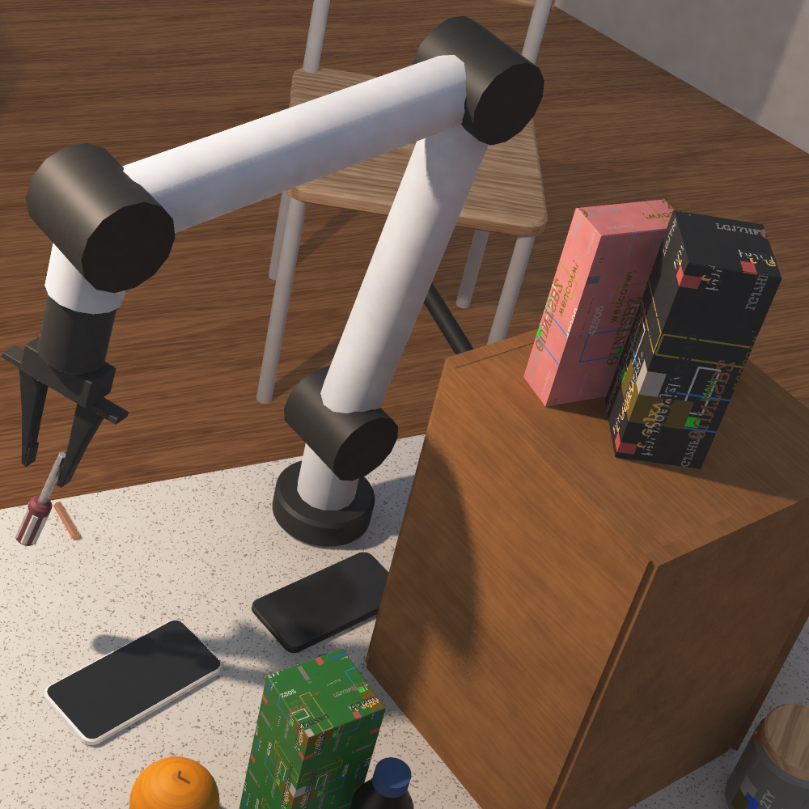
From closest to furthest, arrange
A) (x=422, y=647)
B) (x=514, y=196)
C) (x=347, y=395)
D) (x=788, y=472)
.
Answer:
(x=788, y=472) → (x=422, y=647) → (x=347, y=395) → (x=514, y=196)

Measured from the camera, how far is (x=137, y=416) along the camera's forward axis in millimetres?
2652

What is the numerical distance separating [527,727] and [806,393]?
1.93 metres

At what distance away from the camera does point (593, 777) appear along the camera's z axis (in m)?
1.33

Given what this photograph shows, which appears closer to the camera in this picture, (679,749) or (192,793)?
(192,793)

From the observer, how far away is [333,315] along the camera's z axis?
298.2 cm

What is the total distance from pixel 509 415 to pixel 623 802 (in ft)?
1.39

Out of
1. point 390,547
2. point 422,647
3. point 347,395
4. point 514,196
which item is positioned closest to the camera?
point 422,647

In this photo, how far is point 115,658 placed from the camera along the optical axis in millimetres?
1450

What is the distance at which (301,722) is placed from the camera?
1202 mm

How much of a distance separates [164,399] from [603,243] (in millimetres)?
1654

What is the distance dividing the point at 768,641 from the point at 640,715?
160 mm

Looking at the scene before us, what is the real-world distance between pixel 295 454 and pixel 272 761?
1.41 metres

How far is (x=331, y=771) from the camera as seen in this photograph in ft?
4.09

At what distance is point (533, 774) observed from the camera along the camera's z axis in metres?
1.33

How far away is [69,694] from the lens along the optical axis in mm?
1409

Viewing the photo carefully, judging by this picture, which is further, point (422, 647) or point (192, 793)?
point (422, 647)

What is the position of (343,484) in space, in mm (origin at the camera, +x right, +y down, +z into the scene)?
(-64, 84, 1599)

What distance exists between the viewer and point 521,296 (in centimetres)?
315.3

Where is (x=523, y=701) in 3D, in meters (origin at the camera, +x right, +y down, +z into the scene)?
(0.101, 0.254, 1.311)

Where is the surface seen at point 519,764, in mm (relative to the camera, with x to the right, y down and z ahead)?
(101, 315, 1340)

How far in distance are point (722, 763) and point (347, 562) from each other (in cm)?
42.7

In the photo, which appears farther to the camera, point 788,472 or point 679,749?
point 679,749
